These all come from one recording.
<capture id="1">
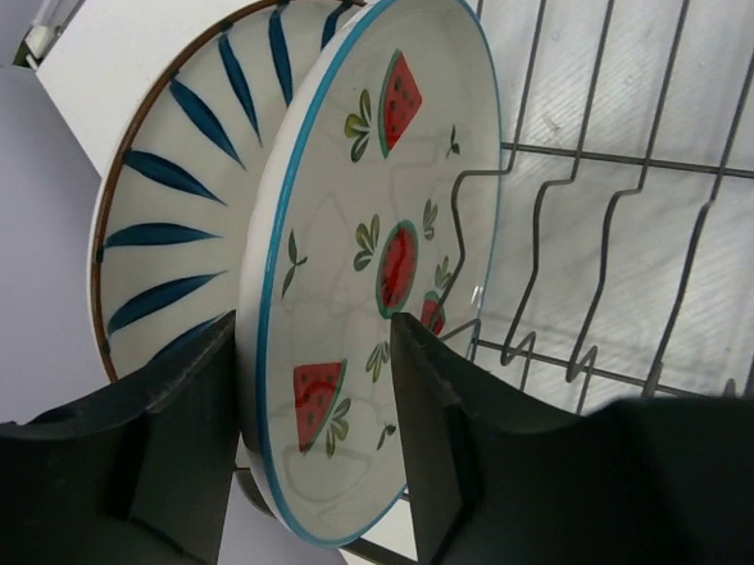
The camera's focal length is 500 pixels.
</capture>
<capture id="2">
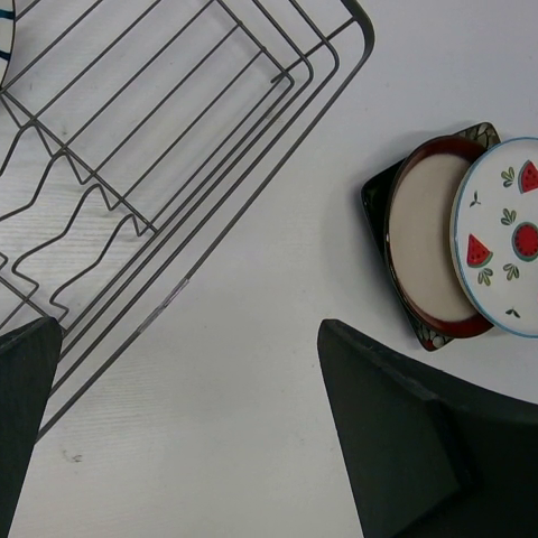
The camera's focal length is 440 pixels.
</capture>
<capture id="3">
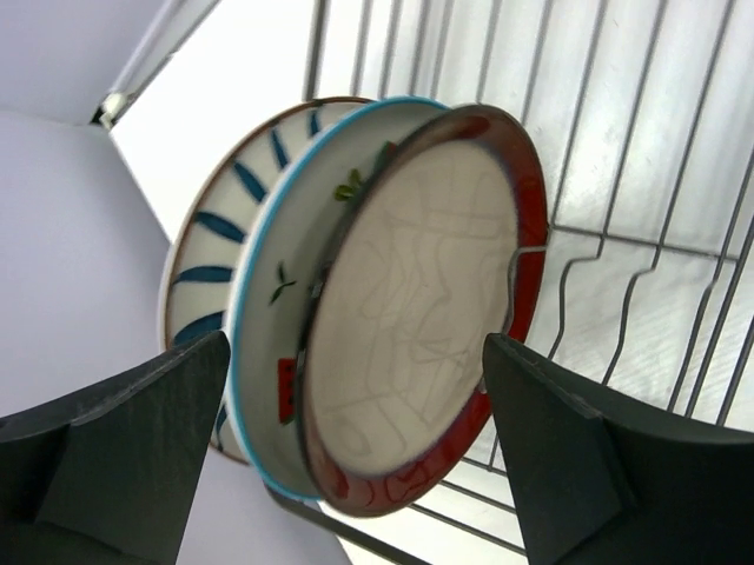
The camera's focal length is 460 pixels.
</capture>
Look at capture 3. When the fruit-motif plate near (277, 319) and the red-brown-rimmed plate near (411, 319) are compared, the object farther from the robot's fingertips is the red-brown-rimmed plate.
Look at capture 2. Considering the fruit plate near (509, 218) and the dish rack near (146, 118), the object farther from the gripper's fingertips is the fruit plate.
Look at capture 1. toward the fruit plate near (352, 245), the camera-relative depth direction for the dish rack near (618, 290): closer
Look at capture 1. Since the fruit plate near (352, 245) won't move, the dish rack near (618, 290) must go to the left in the image to meet it.
